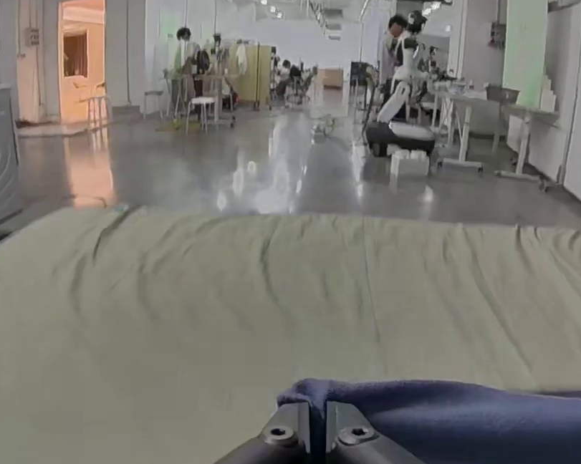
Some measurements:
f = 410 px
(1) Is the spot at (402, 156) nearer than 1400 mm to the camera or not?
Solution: Nope.
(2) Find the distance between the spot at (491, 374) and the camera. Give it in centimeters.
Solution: Approximately 50.7 cm.
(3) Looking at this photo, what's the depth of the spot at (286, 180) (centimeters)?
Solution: Maybe 330.1 cm.
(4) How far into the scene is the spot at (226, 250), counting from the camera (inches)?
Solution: Approximately 34.2 in.
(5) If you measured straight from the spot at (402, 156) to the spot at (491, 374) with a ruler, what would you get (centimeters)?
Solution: Best guess: 315.0 cm.
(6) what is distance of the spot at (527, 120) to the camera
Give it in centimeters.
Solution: Maybe 367.9 cm.
